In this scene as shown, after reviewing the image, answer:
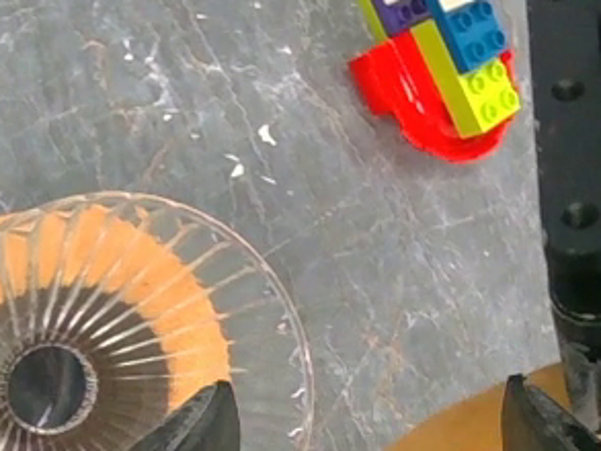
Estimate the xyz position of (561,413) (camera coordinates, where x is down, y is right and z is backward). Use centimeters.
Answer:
(2.7, 3.7, -12.3)

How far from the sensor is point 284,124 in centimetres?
45.8

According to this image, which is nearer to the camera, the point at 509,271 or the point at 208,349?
the point at 208,349

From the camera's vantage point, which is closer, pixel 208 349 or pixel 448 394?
pixel 208 349

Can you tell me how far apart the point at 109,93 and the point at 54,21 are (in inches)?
1.47

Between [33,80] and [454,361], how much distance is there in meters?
0.27

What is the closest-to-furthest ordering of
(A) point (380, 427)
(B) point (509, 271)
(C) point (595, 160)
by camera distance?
(C) point (595, 160) < (A) point (380, 427) < (B) point (509, 271)

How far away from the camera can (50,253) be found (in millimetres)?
246

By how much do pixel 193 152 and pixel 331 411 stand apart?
0.15m

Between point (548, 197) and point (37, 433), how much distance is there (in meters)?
0.19

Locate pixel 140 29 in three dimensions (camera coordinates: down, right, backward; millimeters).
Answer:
(-89, -72, -425)

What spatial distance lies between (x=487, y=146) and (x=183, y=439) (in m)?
0.40

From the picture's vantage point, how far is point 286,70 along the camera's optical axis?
462mm

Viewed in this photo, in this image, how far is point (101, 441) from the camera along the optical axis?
0.831 feet

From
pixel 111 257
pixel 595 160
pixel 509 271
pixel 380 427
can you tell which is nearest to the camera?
pixel 595 160

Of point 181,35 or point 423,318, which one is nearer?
point 181,35

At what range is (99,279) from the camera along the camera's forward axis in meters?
0.25

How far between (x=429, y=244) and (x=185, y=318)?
0.861ft

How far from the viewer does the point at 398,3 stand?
46.9 centimetres

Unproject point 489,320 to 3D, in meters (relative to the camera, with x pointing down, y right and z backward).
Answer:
(0.057, 0.112, -0.515)

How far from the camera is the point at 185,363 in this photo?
0.26m

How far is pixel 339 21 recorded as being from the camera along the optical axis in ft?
1.58

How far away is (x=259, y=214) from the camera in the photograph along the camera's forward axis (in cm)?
44.7
